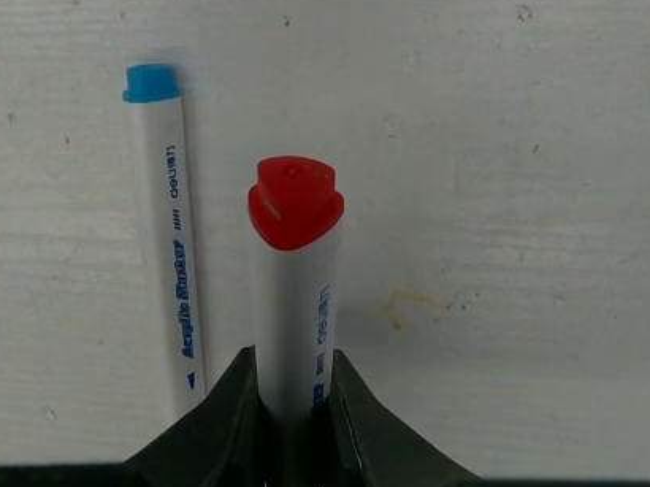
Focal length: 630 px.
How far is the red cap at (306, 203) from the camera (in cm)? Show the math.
Real span ~ 1.3 cm
Edge pixels: (249, 203), (343, 203)
Apparent span = 343 - 249 = 94 px
Depth = focal length * real span / apparent span = 630 * 1.3 / 94 = 8.7 cm
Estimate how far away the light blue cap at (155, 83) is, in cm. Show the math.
Real span ~ 1.1 cm
Edge pixels: (127, 83), (176, 83)
Apparent span = 176 - 127 = 49 px
Depth = focal length * real span / apparent span = 630 * 1.1 / 49 = 14.1 cm
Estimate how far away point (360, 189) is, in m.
0.148
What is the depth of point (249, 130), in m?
0.145
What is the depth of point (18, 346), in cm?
17.5
